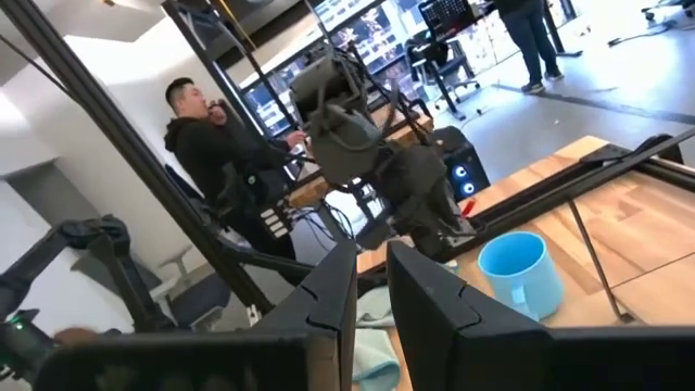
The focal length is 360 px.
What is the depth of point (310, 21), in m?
4.48
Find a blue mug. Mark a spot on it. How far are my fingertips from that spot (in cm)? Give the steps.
Where the fingertips would meet: at (380, 254), depth ≈ 10.9 cm
Blue mug: at (515, 261), depth ≈ 48.5 cm
Ahead = object depth − fingertip depth = 48.5 − 10.9 = 37.6 cm
Right of the fingertips ≈ 22.3 cm
Down from the fingertips ≈ 7.3 cm
Straight-line distance = √(ahead² + right² + down²) = √(37.6² + 22.3² + 7.3²) = 44.3 cm
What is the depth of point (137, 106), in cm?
376.3
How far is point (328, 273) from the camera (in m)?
0.08
